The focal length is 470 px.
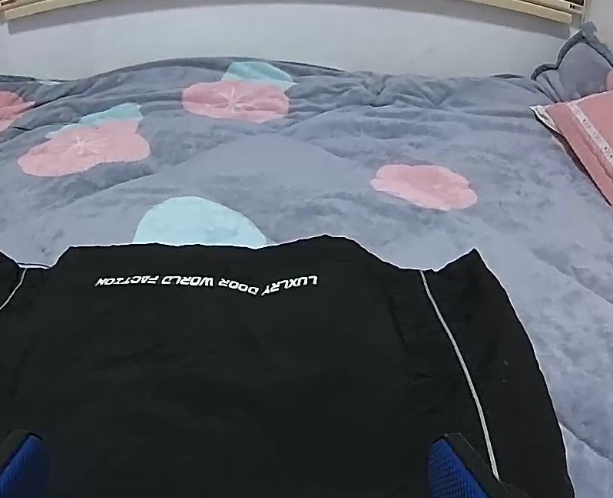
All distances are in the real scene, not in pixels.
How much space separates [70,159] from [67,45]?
0.457 m

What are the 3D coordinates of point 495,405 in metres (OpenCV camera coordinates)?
(0.131, 0.101, 0.289)

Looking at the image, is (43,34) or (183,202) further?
(43,34)

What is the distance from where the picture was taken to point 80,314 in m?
0.315

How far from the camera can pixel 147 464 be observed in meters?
0.235

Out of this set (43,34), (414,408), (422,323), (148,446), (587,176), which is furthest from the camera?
(43,34)

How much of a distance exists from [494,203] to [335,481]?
52.2 centimetres

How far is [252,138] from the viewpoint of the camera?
780 mm

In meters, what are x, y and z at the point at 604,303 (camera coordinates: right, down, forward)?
(0.366, 0.054, 0.488)

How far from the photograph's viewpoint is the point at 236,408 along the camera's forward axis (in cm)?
26.5

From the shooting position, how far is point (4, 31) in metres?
0.886

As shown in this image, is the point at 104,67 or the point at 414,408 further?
the point at 104,67

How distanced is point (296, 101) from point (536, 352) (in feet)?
2.173

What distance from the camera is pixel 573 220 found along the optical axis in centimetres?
62.8

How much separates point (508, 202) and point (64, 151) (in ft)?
2.329

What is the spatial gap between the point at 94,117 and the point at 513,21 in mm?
954

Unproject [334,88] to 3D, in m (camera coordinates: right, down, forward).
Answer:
(0.064, -0.332, 0.938)

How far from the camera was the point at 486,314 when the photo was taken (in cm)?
35.7

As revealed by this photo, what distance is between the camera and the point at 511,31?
0.964 metres

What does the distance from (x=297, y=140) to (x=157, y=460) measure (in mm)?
630

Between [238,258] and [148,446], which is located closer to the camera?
[148,446]

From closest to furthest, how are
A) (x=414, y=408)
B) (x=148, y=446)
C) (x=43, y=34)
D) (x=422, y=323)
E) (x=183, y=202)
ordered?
(x=148, y=446) → (x=414, y=408) → (x=422, y=323) → (x=183, y=202) → (x=43, y=34)

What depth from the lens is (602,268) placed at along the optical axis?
1.777 feet
